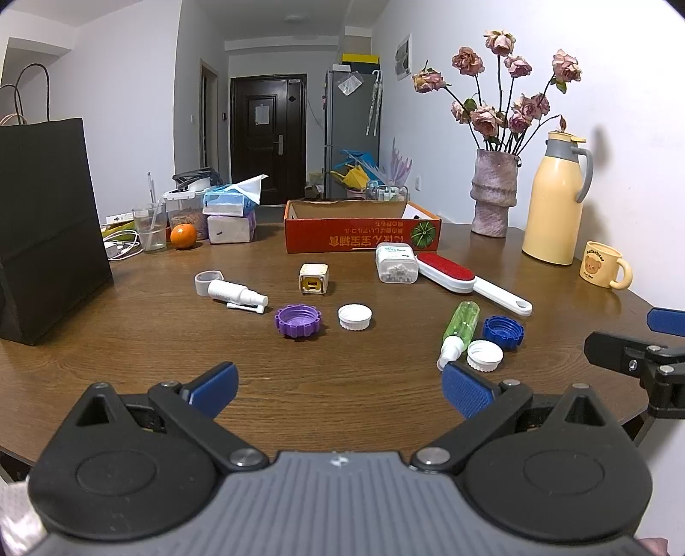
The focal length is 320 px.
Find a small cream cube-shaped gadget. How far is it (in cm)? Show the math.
Location: (312, 275)
Edge pixels: (299, 277), (328, 279)
Size in pixels = √((328 - 299)² + (279 - 277)²) = 29 px
True size ≈ 4.3 cm
Distance from the camera = focal length · true size / size in pixels = 320 · 4.3 / 29 = 47.4 cm
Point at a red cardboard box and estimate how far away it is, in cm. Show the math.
Location: (317, 226)
Edge pixels: (284, 227), (440, 224)
Size in pixels = √((440 - 284)² + (227 - 224)²) = 156 px
True size ≈ 32.7 cm
Distance from the camera = focal length · true size / size in pixels = 320 · 32.7 / 156 = 67.1 cm
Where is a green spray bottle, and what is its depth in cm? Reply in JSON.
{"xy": [460, 331], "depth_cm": 34.5}
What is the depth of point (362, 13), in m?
2.62
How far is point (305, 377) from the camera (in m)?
0.31
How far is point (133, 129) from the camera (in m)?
2.28
